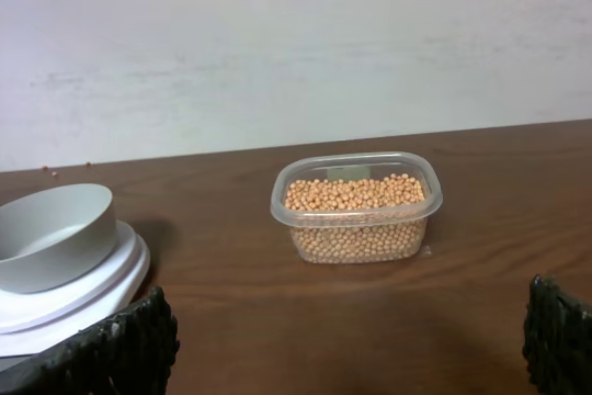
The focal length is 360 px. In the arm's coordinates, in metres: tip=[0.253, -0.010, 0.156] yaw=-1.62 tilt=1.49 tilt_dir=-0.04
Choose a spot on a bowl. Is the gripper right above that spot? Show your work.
Bowl: pixel (54, 225)
Where the gripper would land: below the picture
Offset right in the picture ~ -0.305 m
Offset up in the picture ~ 0.229 m
Picture right, in the arm's axes = (cos(yaw), sin(yaw)) = (cos(-1.62), sin(-1.62)) = (-0.049, -0.999)
Picture up, in the arm's axes = (-sin(yaw), cos(yaw)) = (0.999, -0.049)
Move = offset right * picture right + offset up * picture up = -0.305 * (-0.049, -0.999) + 0.229 * (0.999, -0.049) = (0.244, 0.293) m
New position = tip + move = (0.253, -0.010) + (0.244, 0.293) = (0.497, 0.283) m
Distance to move = sqrt(0.244**2 + 0.293**2) = 0.381 m
Lined up (within 0.02 m)? 0.381 >= 0.02, so no
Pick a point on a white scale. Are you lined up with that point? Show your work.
White scale: pixel (40, 317)
Where the gripper would land: below the picture
Offset right in the picture ~ -0.255 m
Offset up in the picture ~ 0.130 m
Picture right, in the arm's axes = (cos(yaw), sin(yaw)) = (cos(-1.62), sin(-1.62)) = (-0.049, -0.999)
Picture up, in the arm's axes = (-sin(yaw), cos(yaw)) = (0.999, -0.049)
Move = offset right * picture right + offset up * picture up = -0.255 * (-0.049, -0.999) + 0.130 * (0.999, -0.049) = (0.142, 0.248) m
New position = tip + move = (0.253, -0.010) + (0.142, 0.248) = (0.395, 0.238) m
Distance to move = sqrt(0.142**2 + 0.248**2) = 0.286 m
Lined up (within 0.02 m)? 0.286 >= 0.02, so no
